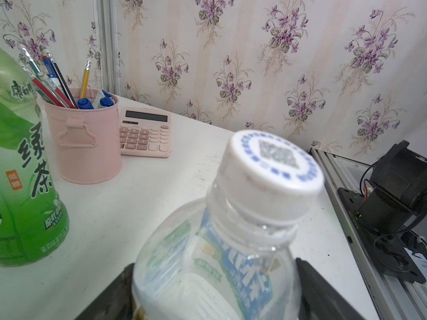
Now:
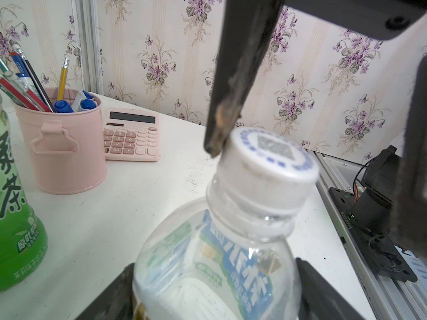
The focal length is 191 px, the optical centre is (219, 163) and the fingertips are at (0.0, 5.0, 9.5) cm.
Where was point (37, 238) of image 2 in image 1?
[60, 219]
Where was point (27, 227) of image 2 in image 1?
[53, 207]
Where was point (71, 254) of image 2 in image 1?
[89, 236]
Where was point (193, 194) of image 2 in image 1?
[201, 189]
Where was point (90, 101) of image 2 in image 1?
[109, 99]
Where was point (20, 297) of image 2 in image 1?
[46, 269]
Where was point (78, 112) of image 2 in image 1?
[97, 109]
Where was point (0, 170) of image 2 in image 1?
[33, 155]
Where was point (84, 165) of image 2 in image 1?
[102, 158]
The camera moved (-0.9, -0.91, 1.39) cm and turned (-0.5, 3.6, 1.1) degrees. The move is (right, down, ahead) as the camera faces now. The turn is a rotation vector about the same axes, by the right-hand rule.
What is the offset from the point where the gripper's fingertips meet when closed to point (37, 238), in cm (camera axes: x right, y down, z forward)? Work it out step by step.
Same point in image 1: (60, 219)
Lens distortion: small
Without the rotation = (60, 219) rotated by (0.5, -3.6, -1.1) degrees = (40, 224)
Shift in y = 224 - 238 = -14 px
Pixels from centre = 224 - 163 = 61 px
Depth = (focal length · move down - pixels from centre · move ahead) / shift = (191 · (-0.91) - 61 · 1.39) / (-14) = (-173.81 - 84.79) / (-14) = -258.6 / (-14) = 18.5 cm
Right of the camera ≈ -17.6 cm
Down from the camera ≈ 6.8 cm
Offset = (right, down, depth) - fingertips = (-17.6, 6.8, 18.5) - (0.0, 5.0, 9.5) = (-17.6, 1.8, 9.0) cm
Between the fingers? no
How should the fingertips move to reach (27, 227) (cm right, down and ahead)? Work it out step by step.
Same point in image 1: (53, 207)
Lens distortion: small, but non-square pixels can throw off triangulation
Depth ≈ 17.1 cm
Right of the camera ≈ -17.2 cm
Down from the camera ≈ 5.3 cm
Offset = (right, down, depth) - fingertips = (-17.2, 5.3, 17.1) - (0.0, 5.0, 9.5) = (-17.2, 0.3, 7.6) cm
Between the fingers? no
